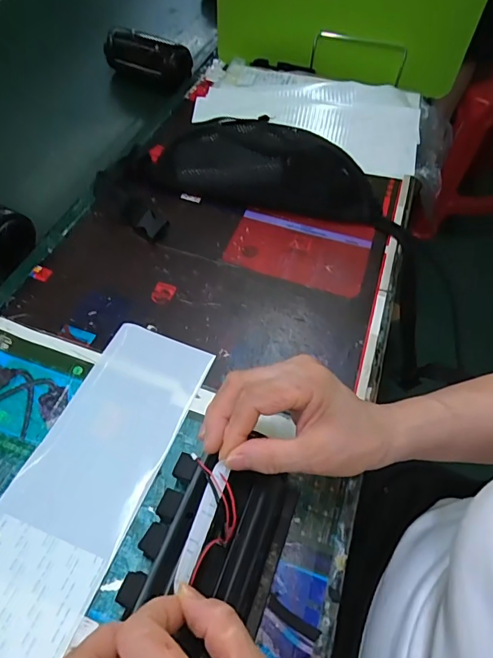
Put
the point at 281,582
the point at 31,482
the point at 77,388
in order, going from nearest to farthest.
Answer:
the point at 281,582 → the point at 31,482 → the point at 77,388

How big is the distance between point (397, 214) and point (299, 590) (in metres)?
0.46

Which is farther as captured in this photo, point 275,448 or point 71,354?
point 71,354

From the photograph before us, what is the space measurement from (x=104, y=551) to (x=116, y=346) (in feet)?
0.59

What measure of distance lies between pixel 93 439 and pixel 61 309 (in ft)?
0.51

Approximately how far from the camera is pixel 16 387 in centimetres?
40.6

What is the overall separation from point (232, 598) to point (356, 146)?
0.56 metres

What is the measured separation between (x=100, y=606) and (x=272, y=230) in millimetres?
419

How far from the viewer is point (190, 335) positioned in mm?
445

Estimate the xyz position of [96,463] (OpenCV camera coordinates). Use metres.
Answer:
(-0.124, 0.111, 0.365)

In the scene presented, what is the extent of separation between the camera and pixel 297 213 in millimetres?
549

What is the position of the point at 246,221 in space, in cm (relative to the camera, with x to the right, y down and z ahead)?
(0.0, -13.4, 55.1)

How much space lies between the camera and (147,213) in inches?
20.86

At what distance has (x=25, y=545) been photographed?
1.075 feet

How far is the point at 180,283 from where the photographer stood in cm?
48.8

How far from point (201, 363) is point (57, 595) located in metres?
0.21

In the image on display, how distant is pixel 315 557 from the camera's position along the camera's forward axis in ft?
1.09

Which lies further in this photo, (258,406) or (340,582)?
(340,582)

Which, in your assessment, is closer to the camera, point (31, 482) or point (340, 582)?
point (340, 582)

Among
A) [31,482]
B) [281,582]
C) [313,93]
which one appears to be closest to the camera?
[281,582]

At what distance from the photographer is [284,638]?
0.30 meters

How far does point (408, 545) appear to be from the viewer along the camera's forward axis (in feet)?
1.29

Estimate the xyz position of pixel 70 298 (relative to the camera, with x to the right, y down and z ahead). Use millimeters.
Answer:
(-189, -33, 473)
